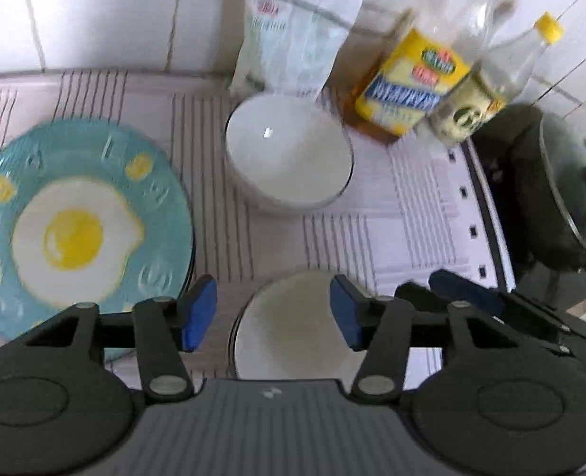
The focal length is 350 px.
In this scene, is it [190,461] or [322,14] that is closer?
[190,461]

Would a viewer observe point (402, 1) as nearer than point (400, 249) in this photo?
Yes

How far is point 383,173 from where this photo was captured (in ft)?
1.329

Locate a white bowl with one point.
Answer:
(290, 335)

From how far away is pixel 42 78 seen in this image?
0.925 feet

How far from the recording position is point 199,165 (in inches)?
12.82

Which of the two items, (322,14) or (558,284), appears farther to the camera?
(558,284)

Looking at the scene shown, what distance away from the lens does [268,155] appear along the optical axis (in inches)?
13.06

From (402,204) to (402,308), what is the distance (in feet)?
1.067

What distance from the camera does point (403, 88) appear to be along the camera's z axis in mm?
329

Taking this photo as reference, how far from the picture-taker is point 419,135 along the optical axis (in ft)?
1.464

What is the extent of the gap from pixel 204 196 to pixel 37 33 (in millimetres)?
250

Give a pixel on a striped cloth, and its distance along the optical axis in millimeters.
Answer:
[313,240], 346 millimeters

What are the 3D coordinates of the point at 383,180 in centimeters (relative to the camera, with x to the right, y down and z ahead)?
(10.6, -6.6, 40.2)

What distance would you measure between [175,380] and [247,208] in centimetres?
27.4

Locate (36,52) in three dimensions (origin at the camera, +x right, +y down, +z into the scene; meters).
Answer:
(-0.269, -0.191, 0.264)

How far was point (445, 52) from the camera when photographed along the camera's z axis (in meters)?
0.276

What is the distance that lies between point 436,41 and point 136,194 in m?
0.299

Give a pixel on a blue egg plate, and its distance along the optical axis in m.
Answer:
(76, 220), 0.249 m

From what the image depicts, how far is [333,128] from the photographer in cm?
32.9
